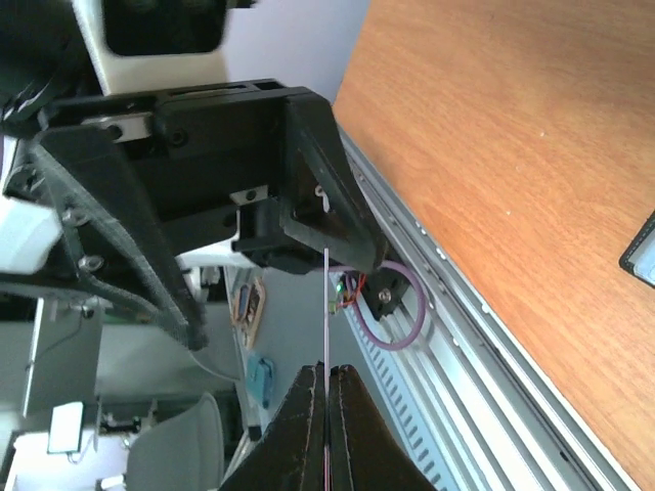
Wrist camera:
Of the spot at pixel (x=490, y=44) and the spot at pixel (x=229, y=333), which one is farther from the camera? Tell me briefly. The spot at pixel (x=229, y=333) sits farther back.
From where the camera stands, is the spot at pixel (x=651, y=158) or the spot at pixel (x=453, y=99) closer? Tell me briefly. The spot at pixel (x=651, y=158), I think.
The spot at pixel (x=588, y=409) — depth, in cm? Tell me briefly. Roughly 24.2 cm from the viewpoint.
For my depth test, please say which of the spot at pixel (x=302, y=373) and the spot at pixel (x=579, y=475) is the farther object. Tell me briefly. I'd go with the spot at pixel (x=579, y=475).
